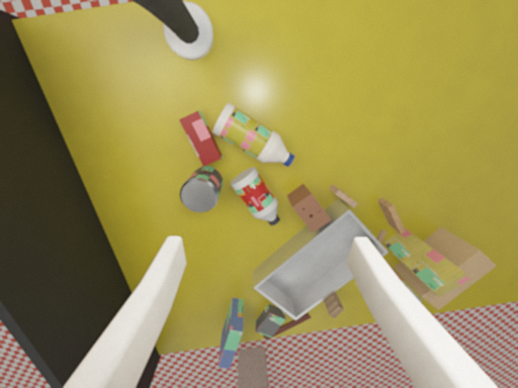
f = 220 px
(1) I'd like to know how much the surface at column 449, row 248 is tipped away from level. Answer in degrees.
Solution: 90
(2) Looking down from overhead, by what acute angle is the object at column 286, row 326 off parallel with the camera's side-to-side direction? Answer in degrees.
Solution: 33
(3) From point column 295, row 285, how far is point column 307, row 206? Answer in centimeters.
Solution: 29
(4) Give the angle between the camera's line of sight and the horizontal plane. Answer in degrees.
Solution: 70
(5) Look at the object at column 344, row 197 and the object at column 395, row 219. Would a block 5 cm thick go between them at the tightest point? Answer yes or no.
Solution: Yes.
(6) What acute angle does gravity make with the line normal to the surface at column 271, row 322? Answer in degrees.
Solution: 0
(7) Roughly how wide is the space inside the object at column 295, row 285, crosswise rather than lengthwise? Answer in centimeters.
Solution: 15
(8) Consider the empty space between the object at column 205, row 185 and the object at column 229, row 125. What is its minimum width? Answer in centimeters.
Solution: 7
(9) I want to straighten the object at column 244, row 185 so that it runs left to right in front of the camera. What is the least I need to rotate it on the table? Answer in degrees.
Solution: 57
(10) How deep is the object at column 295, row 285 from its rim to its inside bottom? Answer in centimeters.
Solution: 6
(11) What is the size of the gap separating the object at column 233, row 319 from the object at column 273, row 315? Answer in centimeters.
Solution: 6
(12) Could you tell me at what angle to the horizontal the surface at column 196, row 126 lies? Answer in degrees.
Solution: 0
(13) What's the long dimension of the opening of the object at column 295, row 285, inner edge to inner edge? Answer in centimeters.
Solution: 30
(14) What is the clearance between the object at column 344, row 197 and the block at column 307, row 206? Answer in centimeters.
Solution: 4
